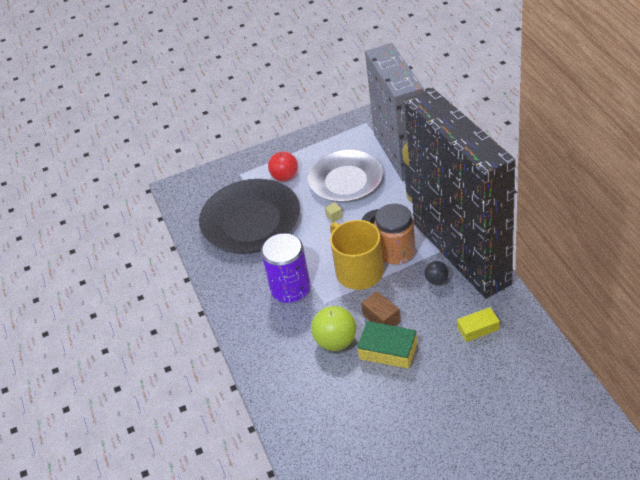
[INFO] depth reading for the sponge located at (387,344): 1.66 m
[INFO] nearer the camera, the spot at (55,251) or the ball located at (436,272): the ball located at (436,272)
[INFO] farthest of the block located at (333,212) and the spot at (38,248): the spot at (38,248)
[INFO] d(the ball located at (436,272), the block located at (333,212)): 0.26 m
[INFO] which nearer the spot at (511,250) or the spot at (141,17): the spot at (511,250)
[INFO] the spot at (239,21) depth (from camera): 4.10 m
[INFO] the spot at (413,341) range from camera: 1.66 m
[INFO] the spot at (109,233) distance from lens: 3.33 m
